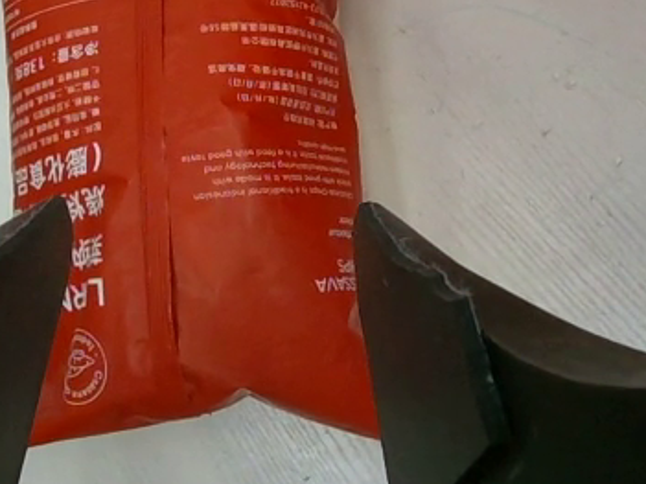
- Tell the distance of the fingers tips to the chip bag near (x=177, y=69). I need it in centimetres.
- 12.2 cm
